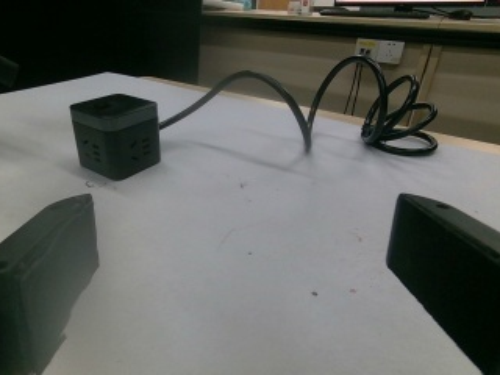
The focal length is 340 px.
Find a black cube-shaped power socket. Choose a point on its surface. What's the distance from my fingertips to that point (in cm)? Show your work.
Where the fingertips would meet: pixel (238, 207), depth: about 11.2 cm
Black cube-shaped power socket: pixel (114, 119), depth: about 26.8 cm
Forward = object depth - fingertip depth = 26.8 - 11.2 = 15.6 cm
Right of the fingertips: about -8.5 cm
Down from the fingertips: about -6.0 cm
Total distance = sqrt(forward^2 + right^2 + down^2) = sqrt(15.6^2 + (-8.5)^2 + (-6.0)^2) = 18.8 cm
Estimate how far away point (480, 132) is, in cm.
127.4
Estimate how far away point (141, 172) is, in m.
0.307
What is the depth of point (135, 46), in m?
1.175
